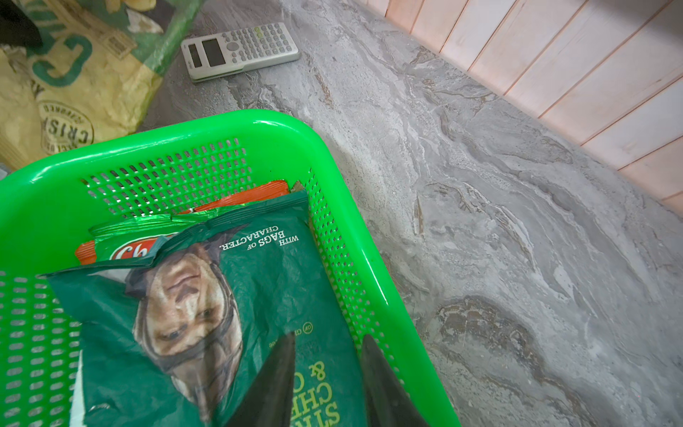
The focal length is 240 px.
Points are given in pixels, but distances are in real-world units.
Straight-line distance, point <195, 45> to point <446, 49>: 445 millimetres.
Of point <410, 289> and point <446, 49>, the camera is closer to point <410, 289>.
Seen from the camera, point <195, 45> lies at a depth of 366 millimetres.
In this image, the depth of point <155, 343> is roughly 162 millimetres.
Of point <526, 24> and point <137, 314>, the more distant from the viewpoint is point <526, 24>.
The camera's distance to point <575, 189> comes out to 339 millimetres.
